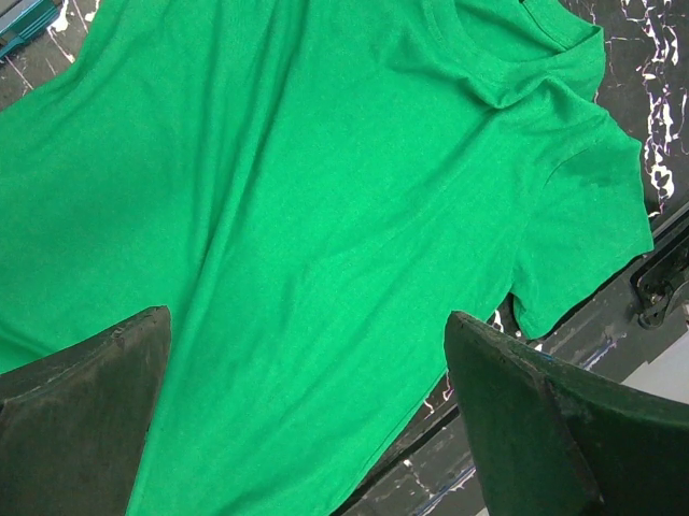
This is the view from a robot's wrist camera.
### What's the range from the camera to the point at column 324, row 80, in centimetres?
32.0

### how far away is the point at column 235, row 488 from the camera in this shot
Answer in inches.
14.6

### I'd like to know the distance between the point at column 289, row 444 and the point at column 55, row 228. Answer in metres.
0.243

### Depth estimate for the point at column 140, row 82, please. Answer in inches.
10.9

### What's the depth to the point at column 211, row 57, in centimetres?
28.8

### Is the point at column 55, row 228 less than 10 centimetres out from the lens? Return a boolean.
false

